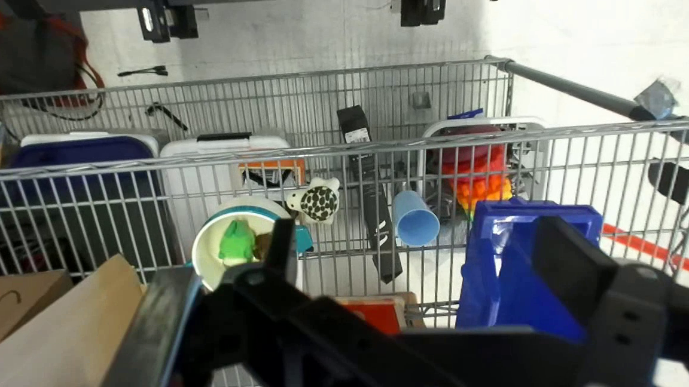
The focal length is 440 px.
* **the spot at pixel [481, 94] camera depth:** 123.5 cm
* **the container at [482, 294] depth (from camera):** 50.4 cm
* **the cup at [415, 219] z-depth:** 53.8 cm
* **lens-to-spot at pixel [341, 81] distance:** 121.3 cm
